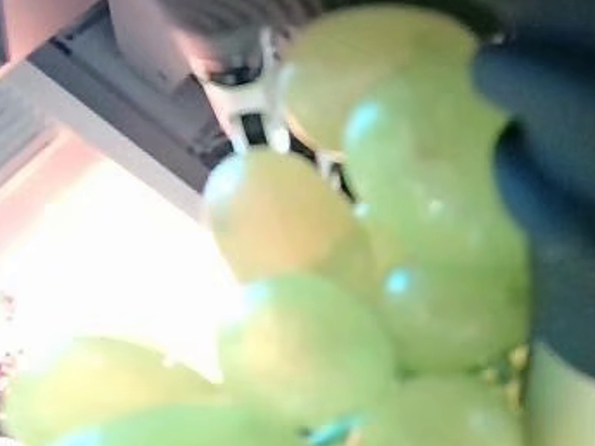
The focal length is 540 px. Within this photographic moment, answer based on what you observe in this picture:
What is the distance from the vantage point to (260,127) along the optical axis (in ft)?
0.35

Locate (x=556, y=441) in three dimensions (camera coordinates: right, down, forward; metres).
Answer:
(0.034, 0.029, 0.063)

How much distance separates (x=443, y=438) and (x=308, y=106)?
0.167 feet

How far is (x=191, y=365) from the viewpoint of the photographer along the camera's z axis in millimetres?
84

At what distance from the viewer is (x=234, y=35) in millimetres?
86

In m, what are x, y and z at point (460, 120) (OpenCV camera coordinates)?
(0.020, -0.012, 0.066)

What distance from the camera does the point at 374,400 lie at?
70 mm

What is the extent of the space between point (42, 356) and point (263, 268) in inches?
1.37

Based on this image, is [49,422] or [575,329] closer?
[575,329]

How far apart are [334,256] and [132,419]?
3.7 cm

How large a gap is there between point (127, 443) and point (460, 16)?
0.217 ft

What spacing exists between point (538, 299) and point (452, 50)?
33 millimetres

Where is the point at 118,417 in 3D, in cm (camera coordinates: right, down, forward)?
(-2.5, 2.7, 7.6)

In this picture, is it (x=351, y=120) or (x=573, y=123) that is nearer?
(x=573, y=123)

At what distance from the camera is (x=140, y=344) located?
0.287 ft

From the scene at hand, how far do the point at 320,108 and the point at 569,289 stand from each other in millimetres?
44

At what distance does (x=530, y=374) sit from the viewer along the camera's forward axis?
0.216 ft

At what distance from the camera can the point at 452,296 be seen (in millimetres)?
70

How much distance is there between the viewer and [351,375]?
2.77 inches

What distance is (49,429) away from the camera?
0.08 m
